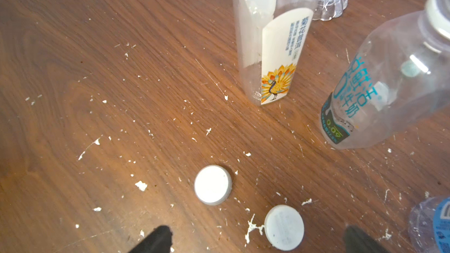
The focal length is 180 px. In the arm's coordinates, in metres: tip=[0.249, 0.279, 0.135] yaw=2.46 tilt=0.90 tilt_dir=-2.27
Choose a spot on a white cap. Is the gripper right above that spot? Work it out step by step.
White cap: pixel (283, 221)
Spot straight below the gripper: (248, 229)
Offset right in the picture ≈ 0.037 m
Offset up in the picture ≈ 0.008 m
Picture right, in the arm's axes = (cos(yaw), sin(yaw)) = (cos(2.46), sin(2.46)) = (-0.777, 0.630)
Picture up, in the arm's axes = (-sin(yaw), cos(yaw)) = (-0.630, -0.777)
Move = offset right * picture right + offset up * picture up = 0.037 * (-0.777, 0.630) + 0.008 * (-0.630, -0.777) = (-0.034, 0.017) m
Target = tip + move = (0.249, 0.279) + (-0.034, 0.017) = (0.215, 0.296) m
Distance to move = sqrt((-0.034)^2 + 0.017^2) = 0.038 m
Lined up (within 0.02 m)? 0.038 >= 0.02, so no
